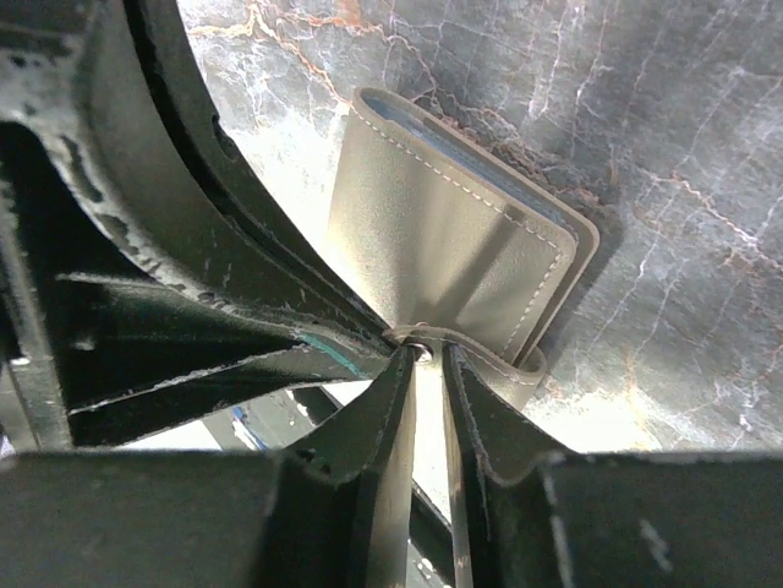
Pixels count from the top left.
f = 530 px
Give the distance from the end effector fingertips to the grey-taupe card holder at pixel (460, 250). Give it in centimeters.
=> 3
